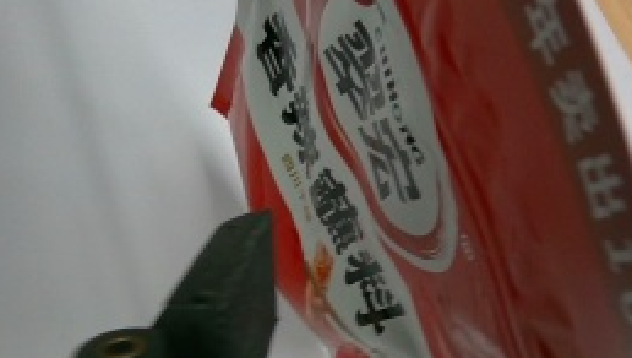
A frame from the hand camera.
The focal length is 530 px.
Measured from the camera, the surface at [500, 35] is 0.06 m away.
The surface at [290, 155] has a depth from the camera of 0.18 m.
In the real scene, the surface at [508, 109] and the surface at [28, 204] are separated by 0.27 m, point to point.
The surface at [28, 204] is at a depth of 0.27 m.
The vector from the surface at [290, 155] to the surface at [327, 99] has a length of 0.04 m.
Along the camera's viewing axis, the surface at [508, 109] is 0.07 m out.
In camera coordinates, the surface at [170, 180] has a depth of 0.30 m.
